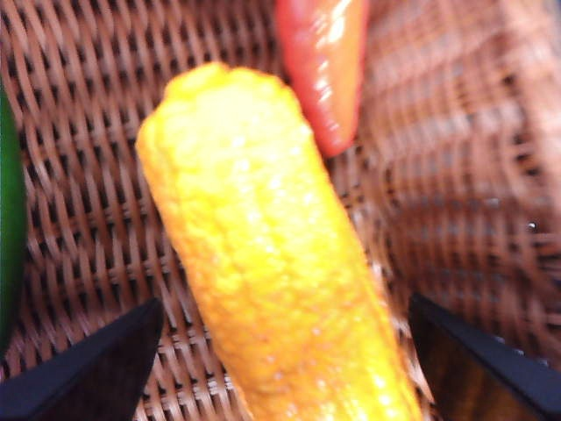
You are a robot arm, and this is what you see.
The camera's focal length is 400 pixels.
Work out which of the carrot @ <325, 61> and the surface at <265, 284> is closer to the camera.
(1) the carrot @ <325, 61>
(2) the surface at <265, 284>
2
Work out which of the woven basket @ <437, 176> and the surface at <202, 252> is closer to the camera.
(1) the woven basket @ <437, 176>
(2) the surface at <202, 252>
2
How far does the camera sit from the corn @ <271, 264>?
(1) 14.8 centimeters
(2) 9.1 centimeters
2
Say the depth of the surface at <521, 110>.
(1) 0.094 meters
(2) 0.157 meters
1
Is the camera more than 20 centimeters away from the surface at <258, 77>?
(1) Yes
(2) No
2
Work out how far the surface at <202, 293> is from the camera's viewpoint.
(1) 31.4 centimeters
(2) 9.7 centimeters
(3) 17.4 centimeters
2
